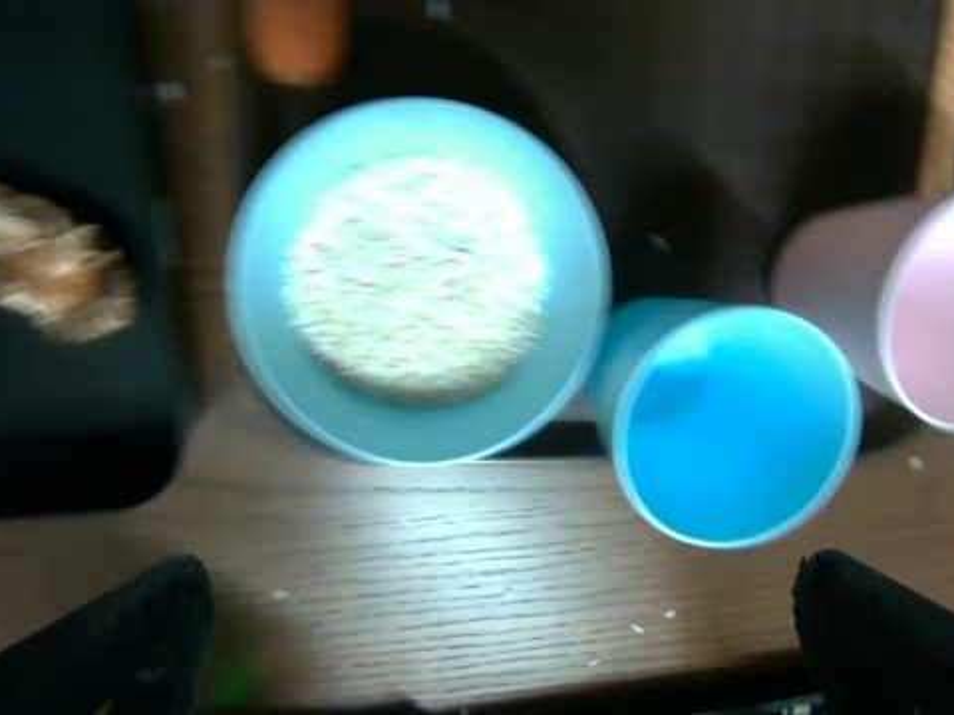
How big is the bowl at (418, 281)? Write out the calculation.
Physical size ≈ 12.1 cm
Edge pixels: (227, 281), (609, 281)
Size in pixels = 609 - 227 = 382 px
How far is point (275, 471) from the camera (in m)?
0.268
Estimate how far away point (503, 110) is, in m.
0.244
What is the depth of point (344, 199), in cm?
23.0
